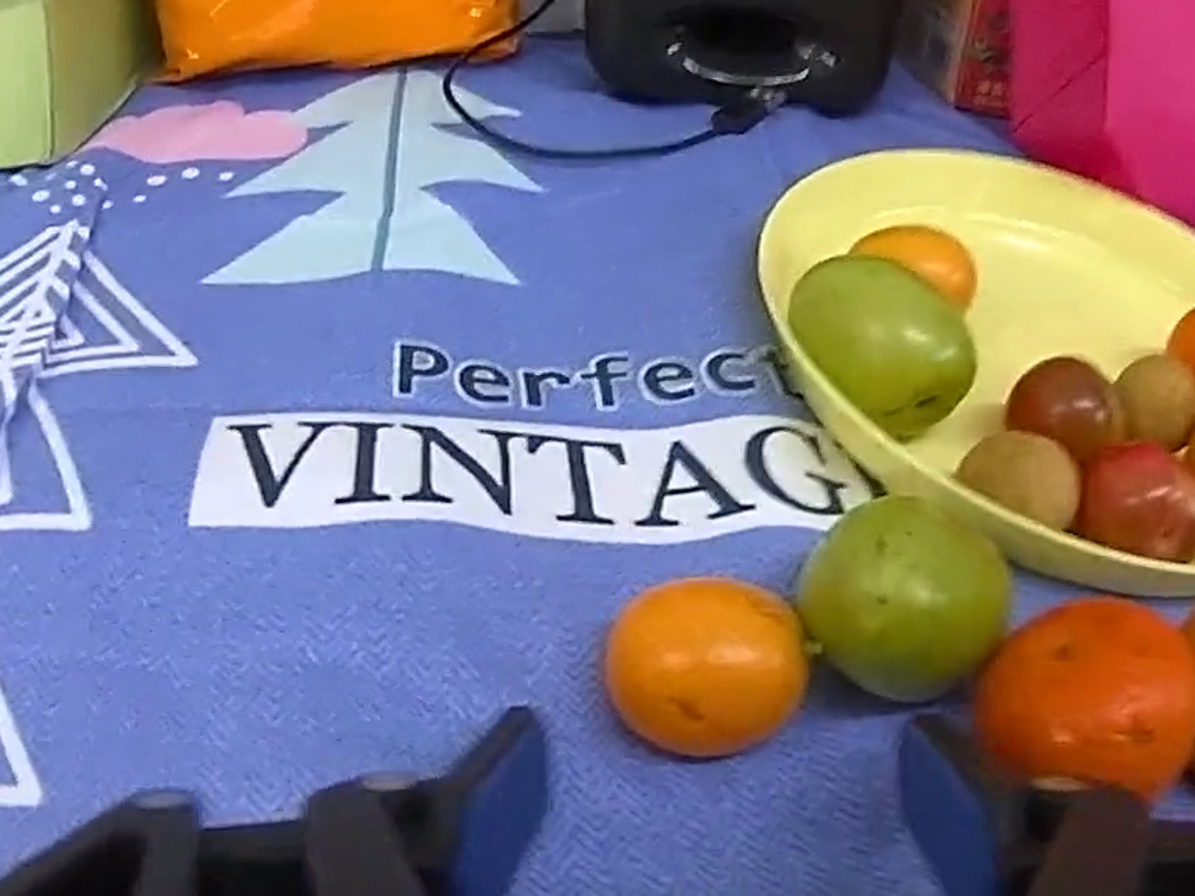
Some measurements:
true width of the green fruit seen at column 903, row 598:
35mm
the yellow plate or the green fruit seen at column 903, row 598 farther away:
the yellow plate
